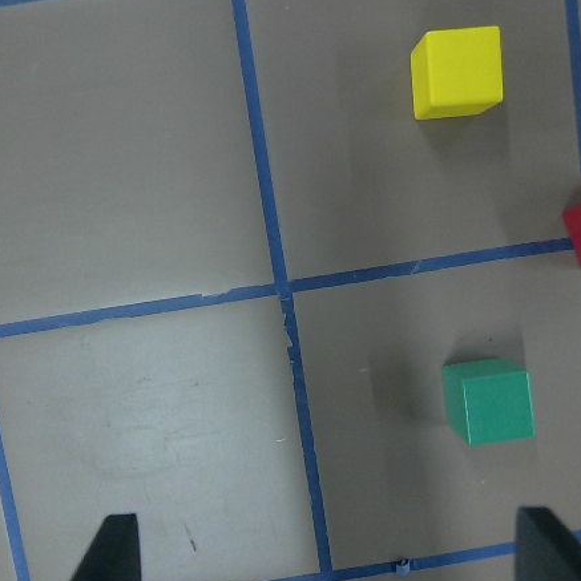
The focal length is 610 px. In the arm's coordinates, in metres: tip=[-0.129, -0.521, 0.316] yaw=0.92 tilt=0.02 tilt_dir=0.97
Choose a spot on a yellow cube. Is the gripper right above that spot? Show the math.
Yellow cube: pixel (455, 64)
Where the gripper would land: (282, 333)
Error right in the image ~ 0.116 m
Error up in the image ~ 0.189 m
Image right, in the arm's axes = (cos(yaw), sin(yaw)) = (cos(0.92), sin(0.92)) = (0.606, 0.796)
Image up, in the arm's axes = (-sin(yaw), cos(yaw)) = (-0.796, 0.606)
Move = error right * image right + error up * image up = 0.116 * (0.606, 0.796) + 0.189 * (-0.796, 0.606) = (-0.080, 0.207) m
Goal = tip + move = (-0.129, -0.521) + (-0.080, 0.207) = (-0.209, -0.314) m
Distance to move = sqrt((-0.080)**2 + 0.207**2) = 0.222 m
Lined up (within 0.02 m)? 0.222 >= 0.02, so no
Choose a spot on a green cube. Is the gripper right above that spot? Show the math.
Green cube: pixel (488, 392)
Where the gripper would land: (282, 333)
Error right in the image ~ 0.146 m
Error up in the image ~ -0.038 m
Image right, in the arm's axes = (cos(yaw), sin(yaw)) = (cos(0.92), sin(0.92)) = (0.606, 0.796)
Image up, in the arm's axes = (-sin(yaw), cos(yaw)) = (-0.796, 0.606)
Move = error right * image right + error up * image up = 0.146 * (0.606, 0.796) + (-0.038) * (-0.796, 0.606) = (0.119, 0.093) m
Goal = tip + move = (-0.129, -0.521) + (0.119, 0.093) = (-0.010, -0.428) m
Distance to move = sqrt(0.119**2 + 0.093**2) = 0.151 m
Lined up (within 0.02 m)? 0.151 >= 0.02, so no
